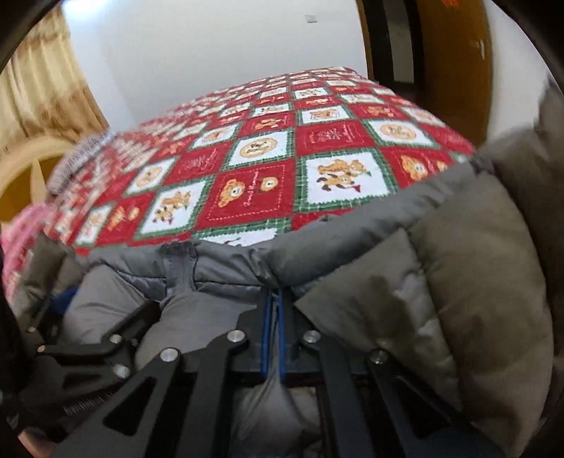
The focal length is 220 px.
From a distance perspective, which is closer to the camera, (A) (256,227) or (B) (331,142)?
(A) (256,227)

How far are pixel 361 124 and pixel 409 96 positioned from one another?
2.89 m

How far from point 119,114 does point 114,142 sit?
1098 mm

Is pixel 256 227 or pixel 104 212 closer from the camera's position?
pixel 256 227

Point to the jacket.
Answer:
(458, 282)

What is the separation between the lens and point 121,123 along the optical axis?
152.5 cm

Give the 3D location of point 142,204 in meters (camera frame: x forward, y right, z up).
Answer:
(0.266, -0.192, 0.055)

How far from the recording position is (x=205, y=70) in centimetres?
138.8

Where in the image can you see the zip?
(178, 268)

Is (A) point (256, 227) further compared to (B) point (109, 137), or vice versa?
(B) point (109, 137)

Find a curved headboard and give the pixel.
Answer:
(25, 166)

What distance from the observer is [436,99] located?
1405 millimetres

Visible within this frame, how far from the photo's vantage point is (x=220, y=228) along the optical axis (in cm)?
19.0

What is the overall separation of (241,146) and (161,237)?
180 millimetres

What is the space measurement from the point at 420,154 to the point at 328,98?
300 mm

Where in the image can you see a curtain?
(46, 88)

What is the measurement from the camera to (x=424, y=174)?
0.589 feet

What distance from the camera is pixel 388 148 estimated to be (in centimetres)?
22.0

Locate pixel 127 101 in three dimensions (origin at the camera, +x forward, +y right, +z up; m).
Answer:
(1.473, -1.528, 1.439)

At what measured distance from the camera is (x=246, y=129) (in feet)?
1.14

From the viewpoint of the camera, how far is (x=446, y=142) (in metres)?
0.22
